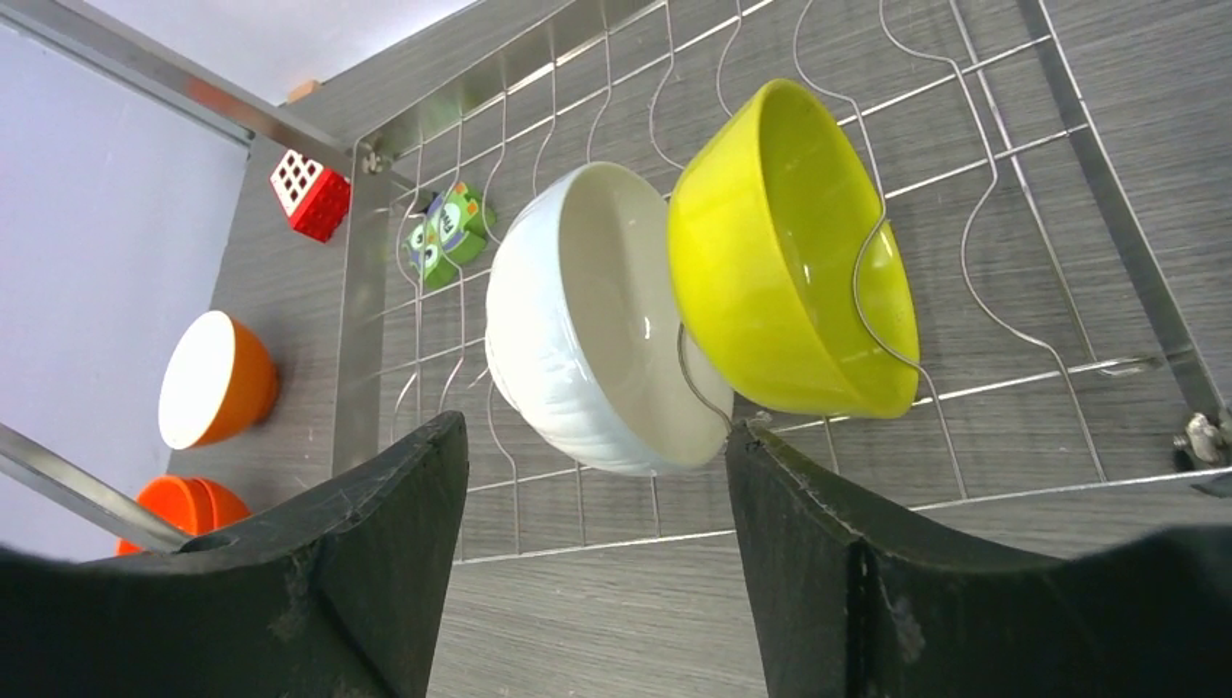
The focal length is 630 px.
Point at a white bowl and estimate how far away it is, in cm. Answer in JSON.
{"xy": [583, 316], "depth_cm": 19.7}
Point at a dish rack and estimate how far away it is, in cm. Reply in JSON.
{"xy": [1054, 403], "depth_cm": 23.4}
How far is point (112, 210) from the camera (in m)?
0.66
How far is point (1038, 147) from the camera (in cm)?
25.9
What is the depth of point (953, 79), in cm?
28.6
